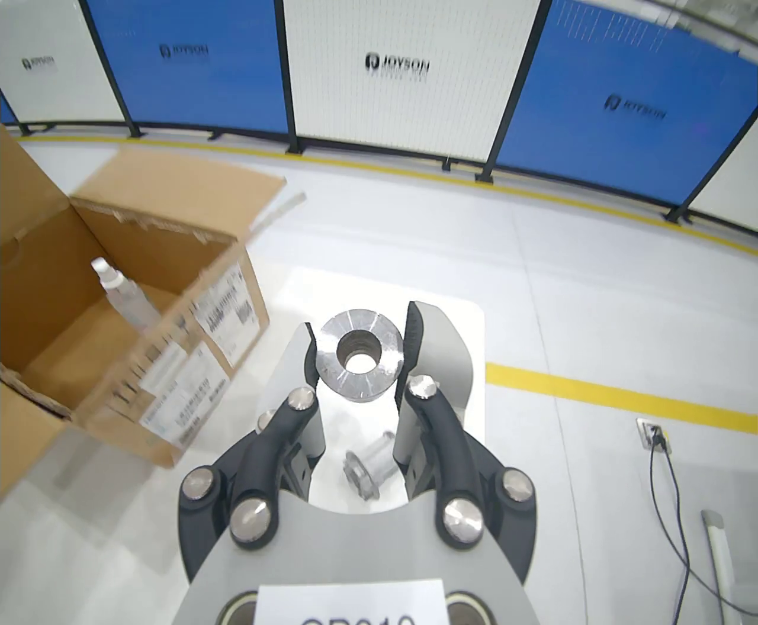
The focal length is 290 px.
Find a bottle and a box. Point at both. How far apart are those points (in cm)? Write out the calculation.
Bottle: at (122, 296), depth ≈ 34.8 cm
Box: at (195, 356), depth ≈ 31.2 cm
Difference across the image ≈ 13.5 cm
Depth difference = 34.8 − 31.2 = 3.6 cm
Total distance = √(difference across the image² + depth difference²) = √(13.5² + 3.6²) = 14.0 cm
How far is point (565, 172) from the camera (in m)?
1.993
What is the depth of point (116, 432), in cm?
24.7
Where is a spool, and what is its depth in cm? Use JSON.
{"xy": [370, 467], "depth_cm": 30.1}
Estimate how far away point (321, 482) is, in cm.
33.2
